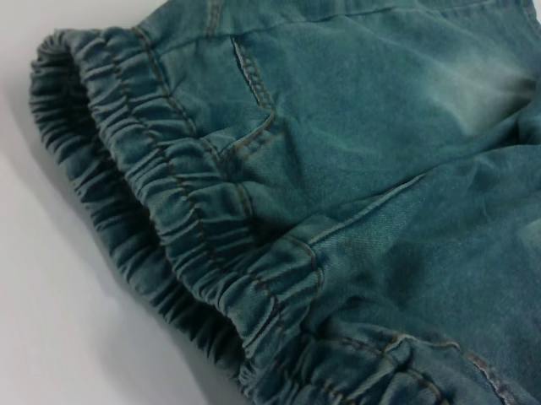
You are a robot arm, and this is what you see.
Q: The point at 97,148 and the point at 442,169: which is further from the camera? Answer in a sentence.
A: Between the point at 97,148 and the point at 442,169, the one lying at greater depth is the point at 442,169.
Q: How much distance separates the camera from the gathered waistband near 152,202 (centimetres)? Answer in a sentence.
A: The z-distance from the camera to the gathered waistband near 152,202 is 21.4 cm.
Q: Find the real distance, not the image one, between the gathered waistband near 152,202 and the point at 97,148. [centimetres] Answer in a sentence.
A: As the crow flies, the gathered waistband near 152,202 to the point at 97,148 is 4.1 cm.
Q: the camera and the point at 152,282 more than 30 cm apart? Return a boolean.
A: false
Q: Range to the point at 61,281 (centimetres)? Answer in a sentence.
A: The distance between the lens and the point at 61,281 is 21.2 cm.
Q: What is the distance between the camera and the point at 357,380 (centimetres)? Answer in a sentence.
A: From the lens, the point at 357,380 is about 21.3 cm away.
